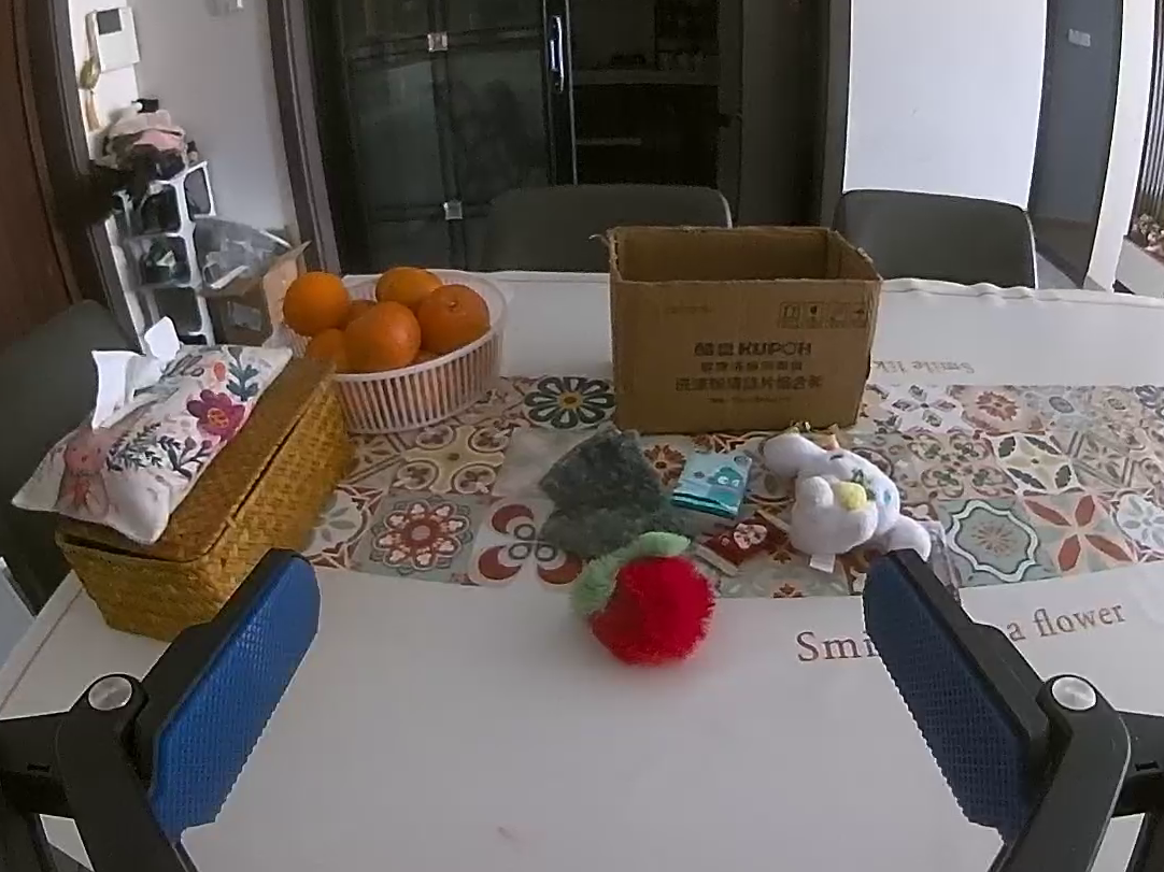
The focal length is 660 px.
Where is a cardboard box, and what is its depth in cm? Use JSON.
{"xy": [733, 327], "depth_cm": 54.1}
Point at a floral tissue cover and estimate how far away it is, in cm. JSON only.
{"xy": [123, 477], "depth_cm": 34.1}
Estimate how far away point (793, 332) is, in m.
0.54
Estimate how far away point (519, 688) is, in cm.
37.5
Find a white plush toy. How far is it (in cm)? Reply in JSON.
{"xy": [846, 501], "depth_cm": 42.4}
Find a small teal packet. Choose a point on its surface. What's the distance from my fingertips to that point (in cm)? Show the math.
Where the fingertips would meet: pixel (589, 539), depth ≈ 13.1 cm
Small teal packet: pixel (714, 477), depth ≈ 50.2 cm
Ahead = object depth − fingertip depth = 50.2 − 13.1 = 37.1 cm
Right of the fingertips ≈ 9.7 cm
Down from the fingertips ≈ 5.1 cm
Distance = √(ahead² + right² + down²) = √(37.1² + 9.7² + 5.1²) = 38.7 cm
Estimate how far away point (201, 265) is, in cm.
172.8
